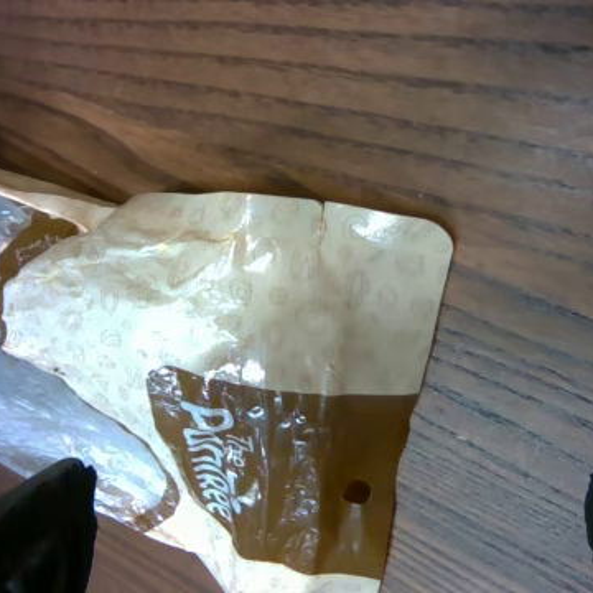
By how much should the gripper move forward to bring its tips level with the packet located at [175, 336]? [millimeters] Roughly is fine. Approximately 44 mm.
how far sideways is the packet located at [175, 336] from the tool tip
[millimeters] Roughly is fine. Left by 45 mm.
